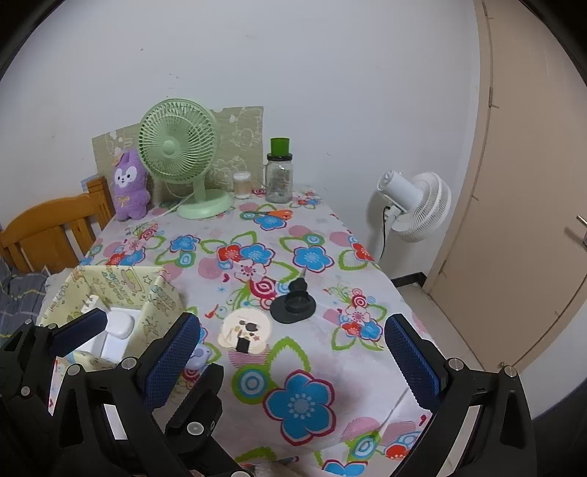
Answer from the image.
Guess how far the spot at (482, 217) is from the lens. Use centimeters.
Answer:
Maybe 82.7 centimeters.
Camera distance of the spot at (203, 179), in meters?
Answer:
Close to 0.578 meters.
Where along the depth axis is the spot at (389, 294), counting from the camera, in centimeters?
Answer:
That's 36.8 centimeters.
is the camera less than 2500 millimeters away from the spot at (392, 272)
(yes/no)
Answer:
Yes
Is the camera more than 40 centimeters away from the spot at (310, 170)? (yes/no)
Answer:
Yes
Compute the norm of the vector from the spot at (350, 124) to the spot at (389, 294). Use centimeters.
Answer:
My estimate is 60.8 centimeters.
